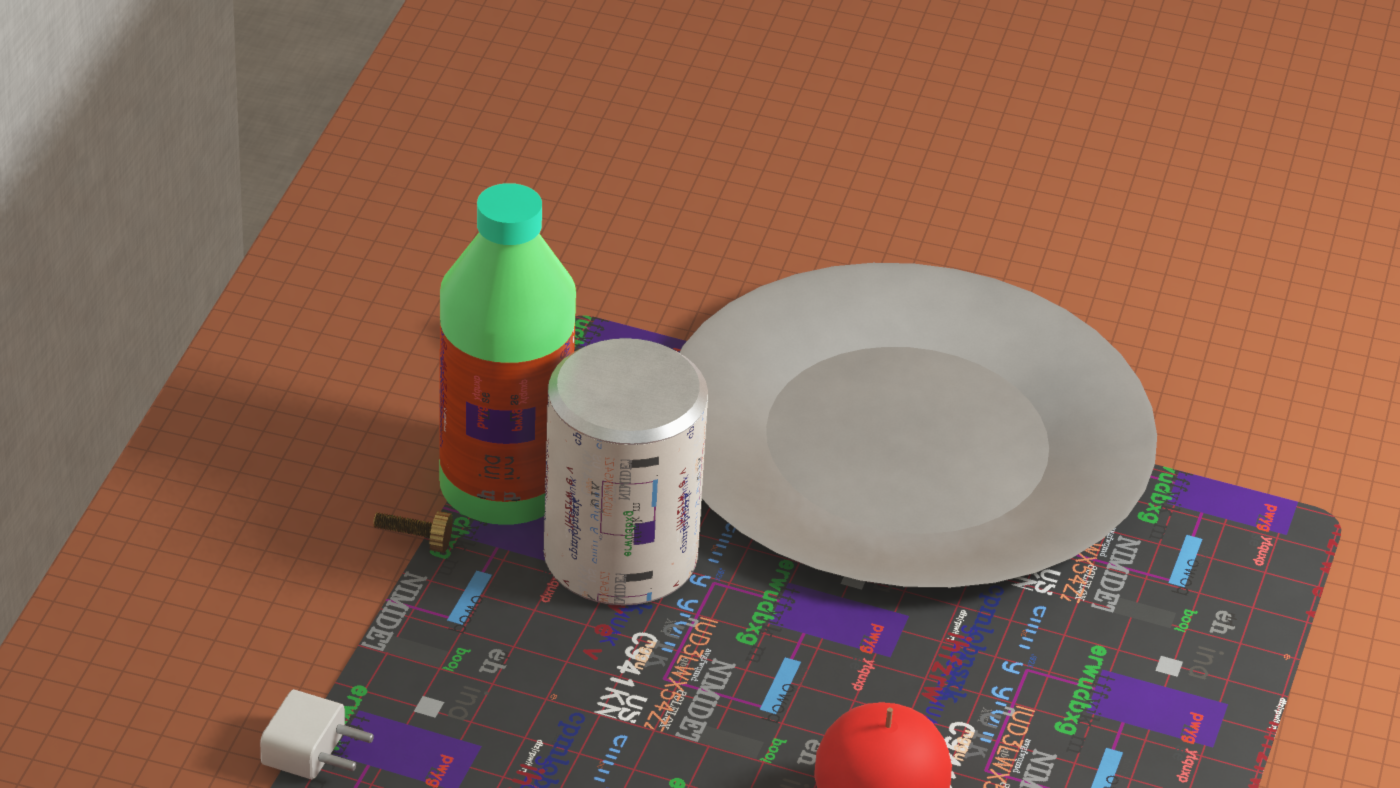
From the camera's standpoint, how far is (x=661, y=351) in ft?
5.656

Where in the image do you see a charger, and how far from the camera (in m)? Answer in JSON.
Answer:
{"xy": [307, 735], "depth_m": 1.649}

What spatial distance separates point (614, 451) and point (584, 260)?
0.286 m

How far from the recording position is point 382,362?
188.0 cm

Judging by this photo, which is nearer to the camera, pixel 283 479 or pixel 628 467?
pixel 628 467

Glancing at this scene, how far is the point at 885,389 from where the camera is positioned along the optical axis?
1875mm

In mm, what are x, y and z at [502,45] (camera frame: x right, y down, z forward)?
(-112, -198, 2097)

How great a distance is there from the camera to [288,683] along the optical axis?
1.703 metres

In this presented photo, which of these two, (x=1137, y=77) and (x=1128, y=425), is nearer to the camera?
(x=1128, y=425)

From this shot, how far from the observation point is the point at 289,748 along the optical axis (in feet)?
5.398

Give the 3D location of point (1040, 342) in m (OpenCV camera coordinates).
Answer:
(0.175, -0.026, 1.896)

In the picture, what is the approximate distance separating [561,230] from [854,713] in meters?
0.433

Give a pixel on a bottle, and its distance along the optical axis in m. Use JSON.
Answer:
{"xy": [501, 359], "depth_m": 1.722}

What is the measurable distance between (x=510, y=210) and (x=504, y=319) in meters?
0.052

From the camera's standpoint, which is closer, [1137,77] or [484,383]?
[484,383]

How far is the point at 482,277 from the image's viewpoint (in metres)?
1.710

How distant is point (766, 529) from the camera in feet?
5.819

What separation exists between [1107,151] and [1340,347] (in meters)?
0.197

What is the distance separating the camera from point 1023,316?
1.908m
